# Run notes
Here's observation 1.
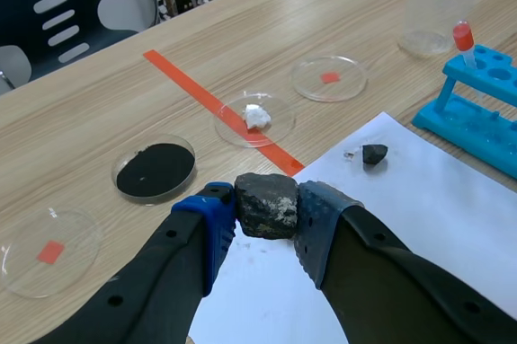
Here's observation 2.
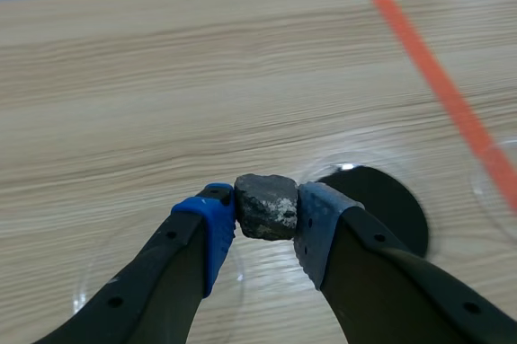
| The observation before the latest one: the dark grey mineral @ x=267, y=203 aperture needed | 25 mm |
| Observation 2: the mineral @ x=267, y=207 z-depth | 128 mm |
